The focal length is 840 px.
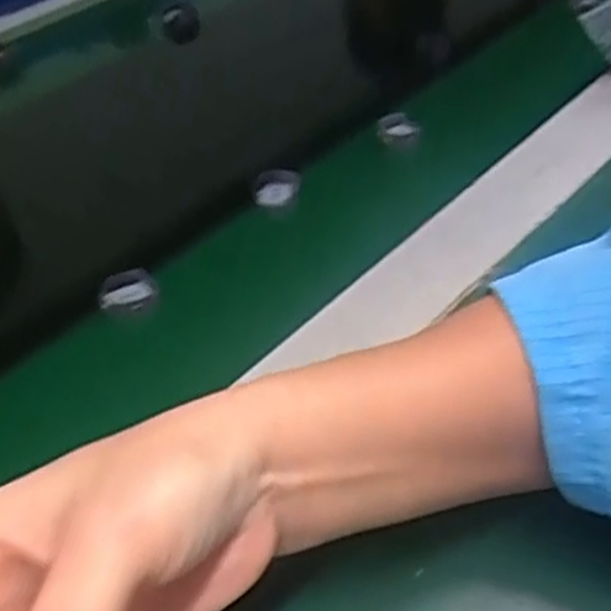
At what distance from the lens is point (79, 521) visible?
0.198 metres

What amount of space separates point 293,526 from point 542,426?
3.53 inches

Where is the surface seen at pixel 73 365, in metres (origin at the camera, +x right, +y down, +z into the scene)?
(-0.118, 0.031, 0.422)

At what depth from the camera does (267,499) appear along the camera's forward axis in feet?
0.805

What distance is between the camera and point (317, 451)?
25.4 centimetres

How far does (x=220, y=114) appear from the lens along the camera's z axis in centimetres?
100.3

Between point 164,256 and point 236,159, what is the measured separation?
16.4 cm

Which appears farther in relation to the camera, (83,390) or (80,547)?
(83,390)

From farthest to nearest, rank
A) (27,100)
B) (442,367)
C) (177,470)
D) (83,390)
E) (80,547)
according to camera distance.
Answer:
(27,100) > (83,390) > (442,367) > (177,470) > (80,547)

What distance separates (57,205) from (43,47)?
8.49 inches

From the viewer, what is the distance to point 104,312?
425mm

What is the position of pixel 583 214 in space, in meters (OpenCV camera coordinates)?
(0.149, -0.049, 0.456)

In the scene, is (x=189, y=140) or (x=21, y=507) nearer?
(x=21, y=507)

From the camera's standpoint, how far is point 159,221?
107.4 cm

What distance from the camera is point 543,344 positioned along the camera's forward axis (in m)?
0.282

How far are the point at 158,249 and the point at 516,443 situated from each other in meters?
0.876

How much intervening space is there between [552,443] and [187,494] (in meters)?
0.129

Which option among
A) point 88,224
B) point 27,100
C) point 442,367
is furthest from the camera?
point 88,224

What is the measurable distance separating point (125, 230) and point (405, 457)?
851 mm

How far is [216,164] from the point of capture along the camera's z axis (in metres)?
1.048

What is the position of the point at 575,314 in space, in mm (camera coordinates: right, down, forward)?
(92, 3, 288)

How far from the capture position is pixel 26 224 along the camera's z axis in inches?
40.59

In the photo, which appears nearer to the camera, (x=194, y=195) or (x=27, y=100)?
(x=27, y=100)
